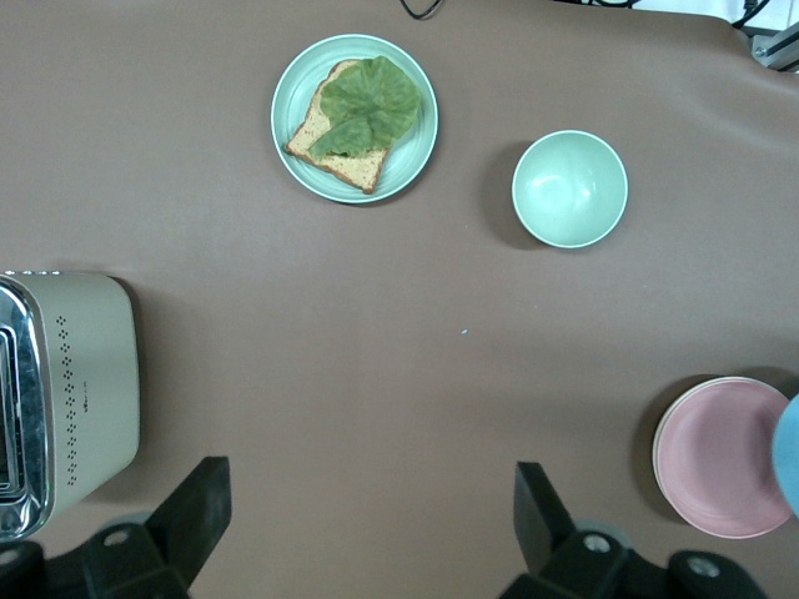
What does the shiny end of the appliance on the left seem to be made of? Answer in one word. Metal
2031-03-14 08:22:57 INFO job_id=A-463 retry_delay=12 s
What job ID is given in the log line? A-463
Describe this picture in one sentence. Two black gripper fingers reach in over a brownish-grey surface that holds a plate with a slice of bread and a green leaf, a mint-green bowl, a pale toaster, and pink and blue dishes.
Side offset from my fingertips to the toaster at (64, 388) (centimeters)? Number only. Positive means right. -31.7
